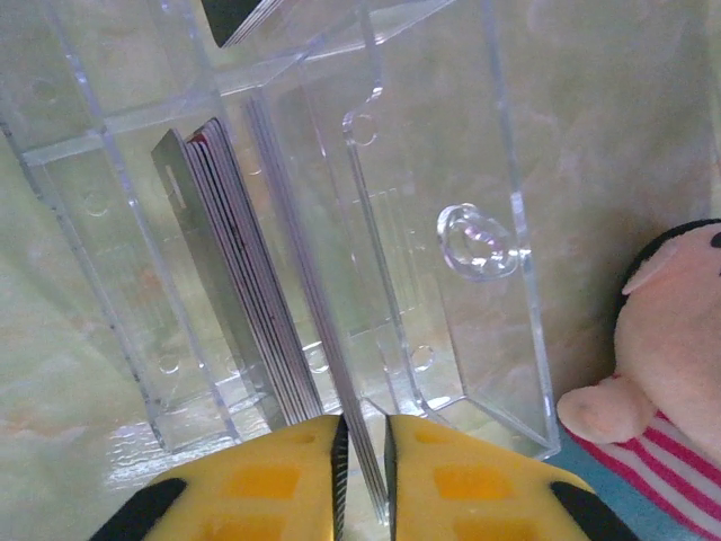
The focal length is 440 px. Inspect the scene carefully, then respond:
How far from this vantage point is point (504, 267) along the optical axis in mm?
207

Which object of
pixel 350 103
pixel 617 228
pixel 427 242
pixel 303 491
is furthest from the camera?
pixel 617 228

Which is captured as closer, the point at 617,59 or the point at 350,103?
the point at 350,103

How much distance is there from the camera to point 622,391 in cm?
19.3

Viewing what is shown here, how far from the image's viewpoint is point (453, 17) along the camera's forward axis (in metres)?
0.173

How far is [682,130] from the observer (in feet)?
0.736

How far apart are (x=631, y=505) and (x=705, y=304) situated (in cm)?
9.0

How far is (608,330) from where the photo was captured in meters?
0.238

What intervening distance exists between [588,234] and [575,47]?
0.087 m

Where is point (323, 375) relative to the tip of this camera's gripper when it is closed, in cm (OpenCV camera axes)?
(-1.7, 1.5, 9.1)

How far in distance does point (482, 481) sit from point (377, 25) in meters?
0.158

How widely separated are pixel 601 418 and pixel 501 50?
16.0 centimetres

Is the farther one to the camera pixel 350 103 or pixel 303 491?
pixel 350 103

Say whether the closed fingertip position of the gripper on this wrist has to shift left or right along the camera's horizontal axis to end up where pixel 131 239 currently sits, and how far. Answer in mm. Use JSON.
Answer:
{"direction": "left", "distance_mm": 81}

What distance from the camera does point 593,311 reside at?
0.758ft

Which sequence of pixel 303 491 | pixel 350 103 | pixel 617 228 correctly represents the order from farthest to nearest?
pixel 617 228, pixel 350 103, pixel 303 491

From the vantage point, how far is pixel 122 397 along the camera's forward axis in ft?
0.537

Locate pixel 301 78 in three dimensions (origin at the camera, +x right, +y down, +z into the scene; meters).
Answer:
(-0.021, -0.070, 0.160)

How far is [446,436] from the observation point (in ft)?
0.256

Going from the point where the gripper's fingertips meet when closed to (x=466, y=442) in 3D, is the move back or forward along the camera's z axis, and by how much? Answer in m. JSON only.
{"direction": "back", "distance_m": 0.020}

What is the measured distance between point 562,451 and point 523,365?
4.6 cm

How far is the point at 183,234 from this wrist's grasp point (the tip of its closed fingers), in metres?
0.100

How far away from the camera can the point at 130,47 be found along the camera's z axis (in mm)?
141

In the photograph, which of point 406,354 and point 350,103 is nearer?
point 350,103

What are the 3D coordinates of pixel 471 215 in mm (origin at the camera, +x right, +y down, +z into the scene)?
(49, -24, 195)

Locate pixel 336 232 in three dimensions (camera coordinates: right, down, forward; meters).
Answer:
(-0.010, -0.015, 0.177)

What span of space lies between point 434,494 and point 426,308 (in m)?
0.139
